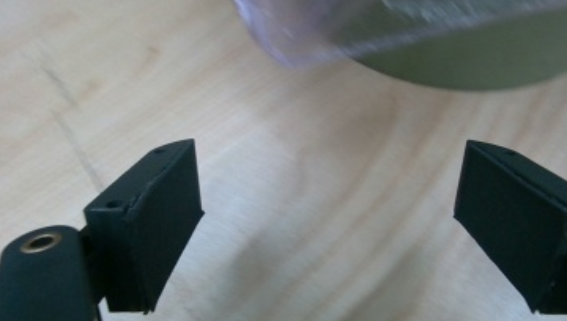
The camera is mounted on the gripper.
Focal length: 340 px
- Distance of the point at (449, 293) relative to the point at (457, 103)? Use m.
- Somewhere around 0.078 m.
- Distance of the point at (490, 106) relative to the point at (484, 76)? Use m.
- Somewhere around 0.013 m.
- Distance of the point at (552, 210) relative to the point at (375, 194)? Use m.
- Somewhere around 0.067 m.
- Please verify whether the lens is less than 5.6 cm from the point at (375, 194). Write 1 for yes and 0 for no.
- 0
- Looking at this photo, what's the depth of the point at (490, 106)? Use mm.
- The camera is 138 mm from the point at (490, 106).
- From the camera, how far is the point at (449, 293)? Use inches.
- The point at (449, 293) sits about 4.2 in away.
